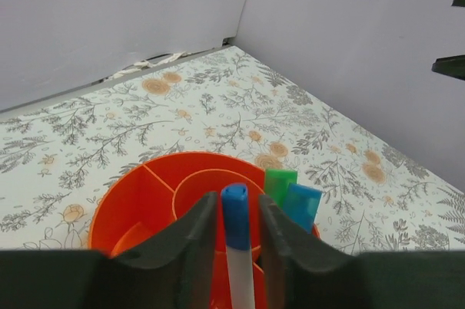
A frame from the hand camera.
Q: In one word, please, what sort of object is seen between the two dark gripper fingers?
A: Marker
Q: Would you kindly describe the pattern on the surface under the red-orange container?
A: It has a floral pattern of grey leafy sprigs and tan blossoms on a pale background.
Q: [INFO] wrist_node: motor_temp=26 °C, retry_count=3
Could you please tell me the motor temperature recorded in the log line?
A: The recorded motor temperature is 26 °C.
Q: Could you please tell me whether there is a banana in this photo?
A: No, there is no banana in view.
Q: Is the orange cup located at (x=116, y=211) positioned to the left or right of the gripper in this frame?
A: left
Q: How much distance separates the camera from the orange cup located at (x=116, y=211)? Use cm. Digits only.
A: 20.3
